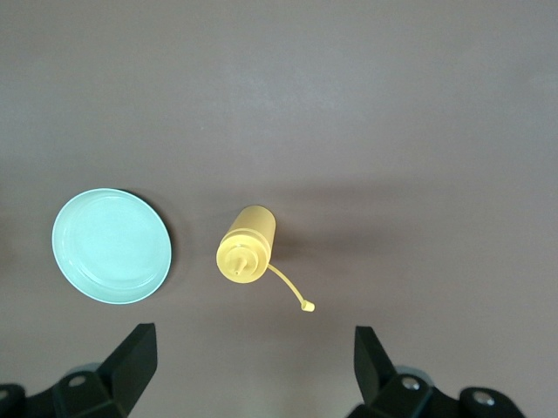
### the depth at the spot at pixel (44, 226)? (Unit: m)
The spot at pixel (44, 226) is at a depth of 0.572 m.

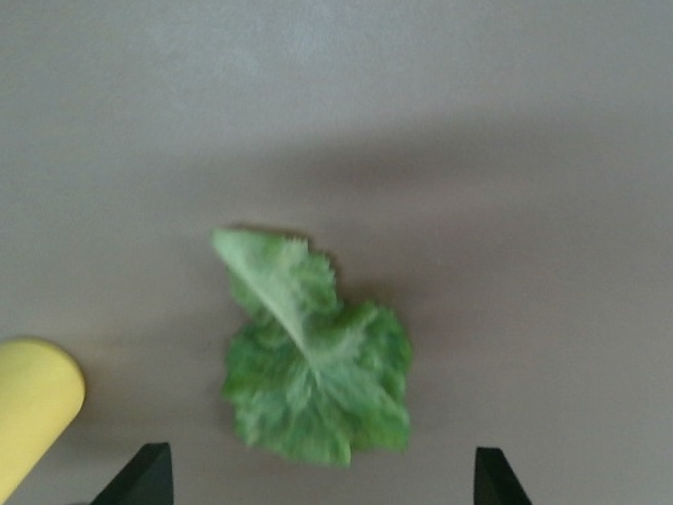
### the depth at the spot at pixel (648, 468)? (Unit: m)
The spot at pixel (648, 468) is at a depth of 0.344 m.

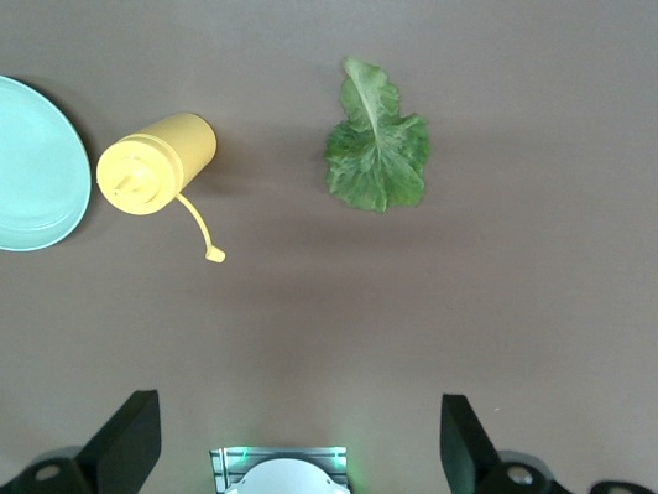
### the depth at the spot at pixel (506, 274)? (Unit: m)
The spot at pixel (506, 274) is at a depth of 0.590 m.

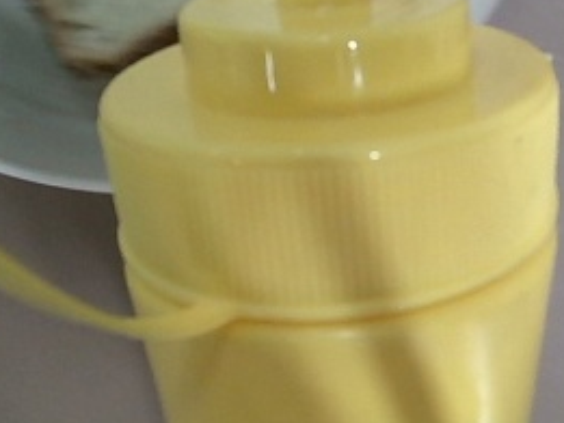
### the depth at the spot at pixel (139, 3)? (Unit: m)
The spot at pixel (139, 3) is at a depth of 0.212 m.

